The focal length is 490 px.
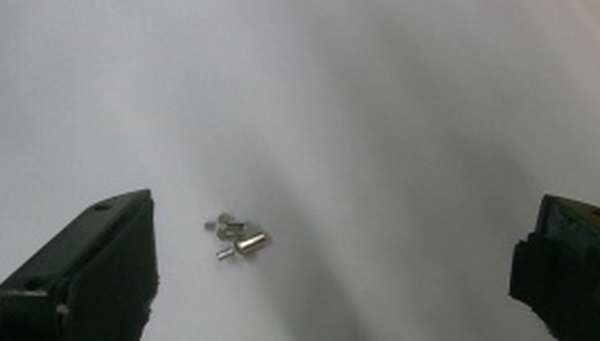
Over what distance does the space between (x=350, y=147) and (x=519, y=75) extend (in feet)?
0.222

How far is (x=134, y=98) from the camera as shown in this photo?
0.178m

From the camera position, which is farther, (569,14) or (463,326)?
(569,14)

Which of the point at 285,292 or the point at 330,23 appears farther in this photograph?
the point at 330,23

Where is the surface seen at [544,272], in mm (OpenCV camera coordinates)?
(43, 18, 86)

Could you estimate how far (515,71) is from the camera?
18.1 cm

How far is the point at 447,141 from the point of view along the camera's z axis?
0.175 meters

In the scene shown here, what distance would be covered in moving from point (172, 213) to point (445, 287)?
0.096m

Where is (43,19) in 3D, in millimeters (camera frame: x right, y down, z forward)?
(-97, -57, 185)

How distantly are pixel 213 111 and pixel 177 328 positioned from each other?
76 mm

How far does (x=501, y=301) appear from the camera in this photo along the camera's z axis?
162 mm

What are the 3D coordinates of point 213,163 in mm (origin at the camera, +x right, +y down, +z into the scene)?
(-31, -2, 173)

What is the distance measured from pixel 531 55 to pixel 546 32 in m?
0.011

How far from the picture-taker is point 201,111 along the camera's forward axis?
0.177m

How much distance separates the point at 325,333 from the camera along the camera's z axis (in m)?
0.160

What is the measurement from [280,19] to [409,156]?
0.229 feet

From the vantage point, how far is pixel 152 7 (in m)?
0.187

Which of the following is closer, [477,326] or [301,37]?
[477,326]

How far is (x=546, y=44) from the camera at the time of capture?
0.183 m

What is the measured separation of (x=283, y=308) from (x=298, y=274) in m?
0.012

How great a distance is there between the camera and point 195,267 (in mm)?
165
